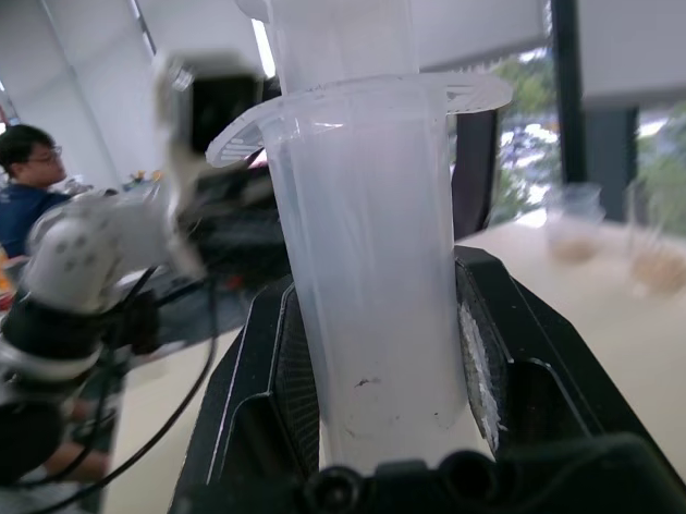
- Depth check: which is nearer the camera, the spot at pixel column 423, row 109 or the spot at pixel column 599, row 81?
- The spot at pixel column 423, row 109 is in front.
- From this vantage point, how far off is the spot at pixel column 360, row 65 (centimetres)?
- About 8.0 centimetres from the camera.
- distance from camera to the spot at pixel column 346, row 300 (centimetres)?
- Approximately 7.9 centimetres.
- How much distance separates the camera from the spot at pixel column 60, row 436 (centimetres)?
- That's 29.8 centimetres.
- Find the distance between the spot at pixel column 601, row 384 and the camera. (in centimetres)
- About 6.4 centimetres.
- Would you say the spot at pixel column 421, row 276 lies more than 4 centimetres from where the camera is?
- Yes
